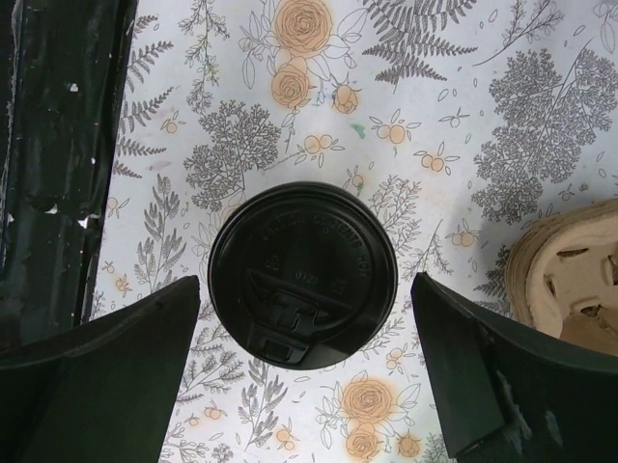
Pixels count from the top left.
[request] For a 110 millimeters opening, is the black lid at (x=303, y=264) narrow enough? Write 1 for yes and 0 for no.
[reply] 1
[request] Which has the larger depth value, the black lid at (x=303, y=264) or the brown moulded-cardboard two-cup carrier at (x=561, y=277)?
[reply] brown moulded-cardboard two-cup carrier
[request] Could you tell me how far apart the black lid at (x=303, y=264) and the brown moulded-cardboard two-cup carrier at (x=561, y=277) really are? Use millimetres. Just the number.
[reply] 201
